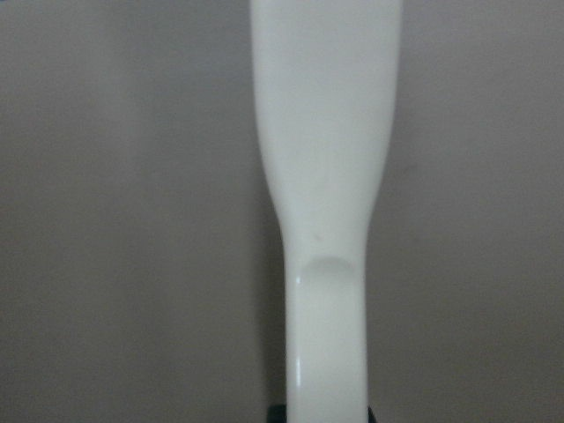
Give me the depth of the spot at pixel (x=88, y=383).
0.350 m
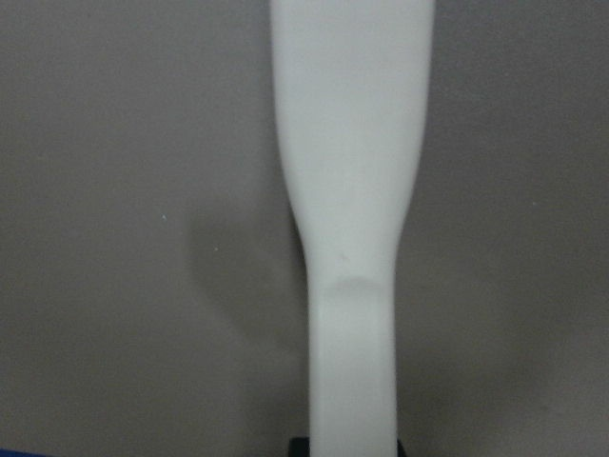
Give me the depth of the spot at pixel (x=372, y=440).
0.123 m
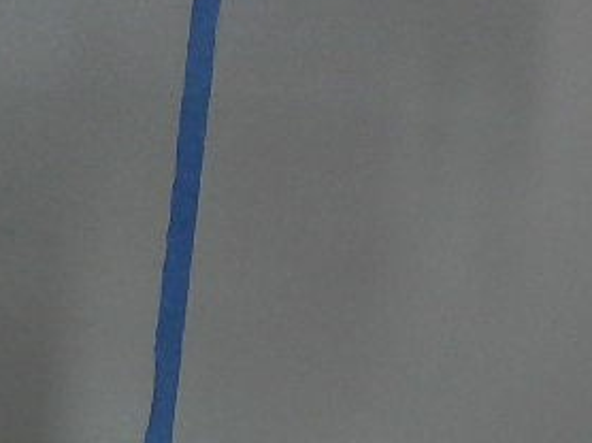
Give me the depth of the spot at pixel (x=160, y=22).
0.350 m
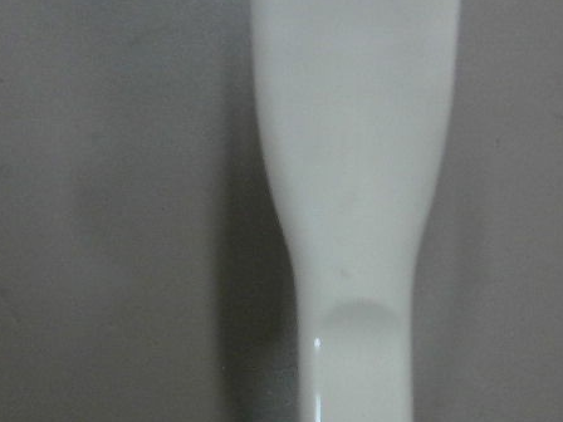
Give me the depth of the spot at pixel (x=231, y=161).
0.280 m
